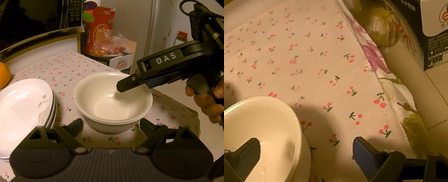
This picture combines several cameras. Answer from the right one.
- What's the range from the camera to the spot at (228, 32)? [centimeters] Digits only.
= 45.0
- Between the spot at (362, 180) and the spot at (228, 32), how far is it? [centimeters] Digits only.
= 46.4
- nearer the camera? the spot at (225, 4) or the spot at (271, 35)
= spot at (271, 35)
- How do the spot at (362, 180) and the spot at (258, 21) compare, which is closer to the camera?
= spot at (362, 180)
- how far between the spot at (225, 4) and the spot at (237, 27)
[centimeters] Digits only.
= 6.9
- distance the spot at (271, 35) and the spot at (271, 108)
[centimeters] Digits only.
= 24.2
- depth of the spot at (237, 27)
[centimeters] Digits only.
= 46.3
